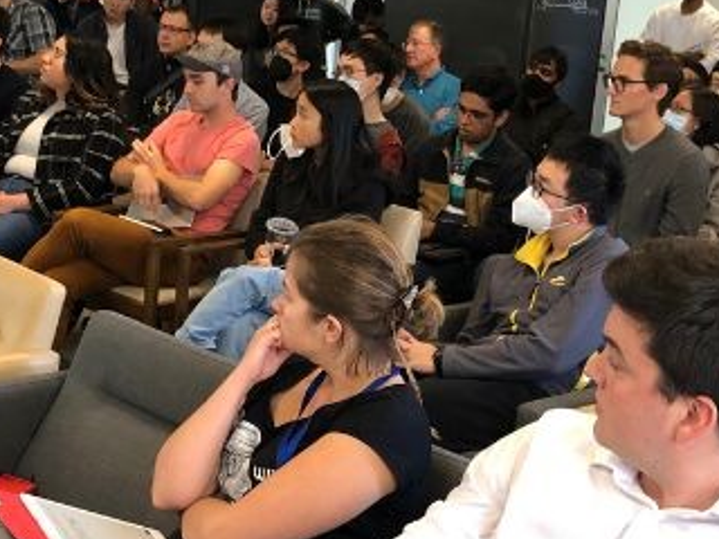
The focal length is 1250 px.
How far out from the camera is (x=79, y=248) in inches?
179

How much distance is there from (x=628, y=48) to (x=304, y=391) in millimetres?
2837

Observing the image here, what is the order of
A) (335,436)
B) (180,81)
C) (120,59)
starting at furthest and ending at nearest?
(120,59) > (180,81) > (335,436)

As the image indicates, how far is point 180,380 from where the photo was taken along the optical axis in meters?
2.72

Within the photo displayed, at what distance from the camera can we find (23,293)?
318cm

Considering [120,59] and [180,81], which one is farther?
[120,59]

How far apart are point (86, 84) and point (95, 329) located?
88.2 inches

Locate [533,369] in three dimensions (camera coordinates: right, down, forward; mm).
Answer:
(469, 269, 3388)

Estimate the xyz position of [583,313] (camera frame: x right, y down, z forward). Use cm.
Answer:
(60, 12, 335)

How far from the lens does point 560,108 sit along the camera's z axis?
589 cm

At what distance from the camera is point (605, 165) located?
11.3 feet

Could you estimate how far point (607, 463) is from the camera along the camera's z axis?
1687 millimetres

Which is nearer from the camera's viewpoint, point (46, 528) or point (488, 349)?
point (46, 528)

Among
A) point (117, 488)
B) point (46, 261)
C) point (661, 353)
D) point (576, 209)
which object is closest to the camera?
point (661, 353)

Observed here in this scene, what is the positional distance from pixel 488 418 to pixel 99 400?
109cm

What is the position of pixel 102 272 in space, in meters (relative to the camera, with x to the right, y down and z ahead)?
(-0.94, 0.01, 4.53)

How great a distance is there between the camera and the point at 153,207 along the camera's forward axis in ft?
15.3

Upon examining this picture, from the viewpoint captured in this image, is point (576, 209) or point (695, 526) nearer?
point (695, 526)

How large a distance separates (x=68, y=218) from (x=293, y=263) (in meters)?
2.50

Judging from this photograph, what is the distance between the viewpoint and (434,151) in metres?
5.20

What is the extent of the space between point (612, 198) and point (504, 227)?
1176 millimetres

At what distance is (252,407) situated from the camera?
91.9 inches

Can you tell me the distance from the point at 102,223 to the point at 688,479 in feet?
10.5
